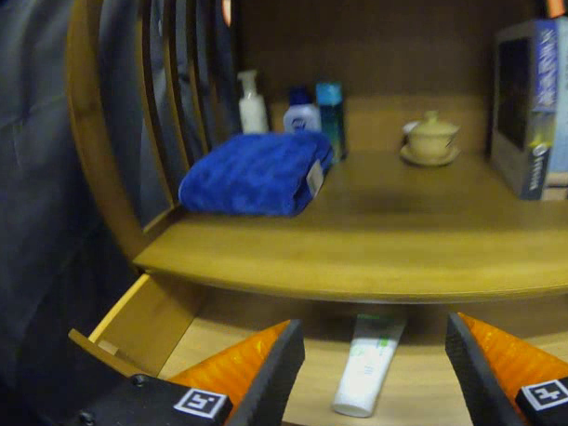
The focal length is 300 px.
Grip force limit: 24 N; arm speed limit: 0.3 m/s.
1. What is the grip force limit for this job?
The grip force limit is 24 N.
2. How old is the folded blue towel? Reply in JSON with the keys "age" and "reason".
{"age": null, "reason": "The towel's age can't be told from the photo."}
3. Checking: how far is the open drawer @ x=142, y=319 from my camera right now in centimeters?
32.1 cm.
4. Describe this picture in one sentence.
A gripper with orange fingers reaches toward an open wooden drawer holding a white tube, below a shelf with a folded blue cloth, some bottles, a lidded cup and books.
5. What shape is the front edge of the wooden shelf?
The front edge of the shelf is gently curved.
6. I'm trying to figure out how much farther back the spot at pixel x=193, y=304 is than the spot at pixel x=471, y=190. Any idea in centimeters?
5.8 cm.
7. closer one? the countertop @ x=401, y=240 / the spot at pixel x=262, y=228
The countertop @ x=401, y=240.
8. Work out whether the spot at pixel x=443, y=199 or the spot at pixel x=200, y=173 is the more distant one.
The spot at pixel x=200, y=173.
